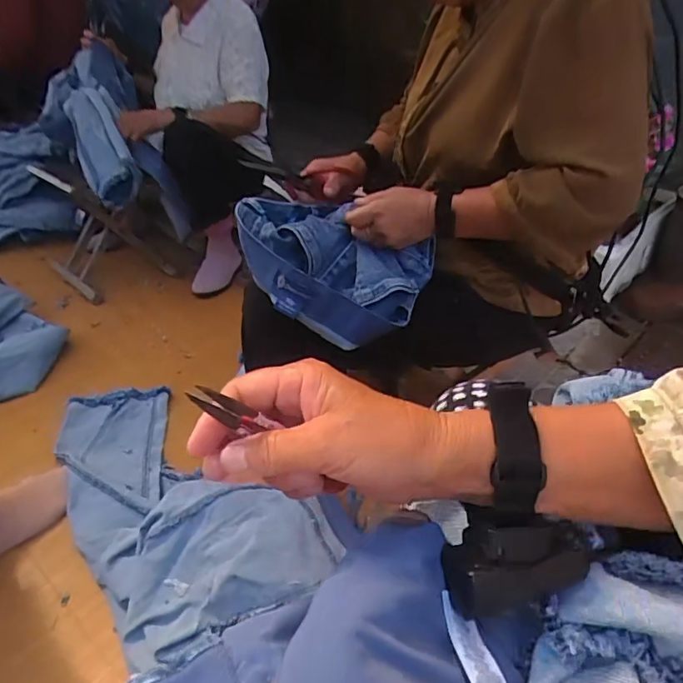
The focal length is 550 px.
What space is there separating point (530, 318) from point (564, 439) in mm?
563

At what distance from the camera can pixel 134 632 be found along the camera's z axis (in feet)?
2.269

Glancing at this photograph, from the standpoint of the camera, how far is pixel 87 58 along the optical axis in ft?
5.021

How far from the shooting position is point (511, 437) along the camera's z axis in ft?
0.919

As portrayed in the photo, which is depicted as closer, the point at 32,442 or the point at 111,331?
the point at 32,442

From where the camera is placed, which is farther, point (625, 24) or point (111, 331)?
point (111, 331)

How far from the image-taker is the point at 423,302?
80.3cm

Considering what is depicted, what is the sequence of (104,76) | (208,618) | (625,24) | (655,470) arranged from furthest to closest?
(104,76) > (208,618) > (625,24) > (655,470)

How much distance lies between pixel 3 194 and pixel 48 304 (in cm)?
52.4

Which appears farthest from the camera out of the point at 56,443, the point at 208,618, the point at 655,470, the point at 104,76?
the point at 104,76

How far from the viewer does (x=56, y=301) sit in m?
1.490

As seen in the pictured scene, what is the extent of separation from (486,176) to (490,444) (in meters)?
0.539

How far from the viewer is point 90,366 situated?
48.11 inches

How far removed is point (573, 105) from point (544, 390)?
2.295ft

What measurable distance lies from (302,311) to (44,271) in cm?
120.3

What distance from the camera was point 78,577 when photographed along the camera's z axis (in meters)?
0.784

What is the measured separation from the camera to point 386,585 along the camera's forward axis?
0.846ft

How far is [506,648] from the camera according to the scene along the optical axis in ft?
1.013

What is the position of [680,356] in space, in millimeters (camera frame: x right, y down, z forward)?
(884, 40, 1444)

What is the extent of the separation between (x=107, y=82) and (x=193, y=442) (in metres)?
1.580

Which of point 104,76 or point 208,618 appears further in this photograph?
point 104,76

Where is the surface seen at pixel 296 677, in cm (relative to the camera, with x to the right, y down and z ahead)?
(-1.7, 12.9, 21.3)

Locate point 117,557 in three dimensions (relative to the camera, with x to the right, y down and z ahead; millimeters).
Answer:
(-313, 302, 772)
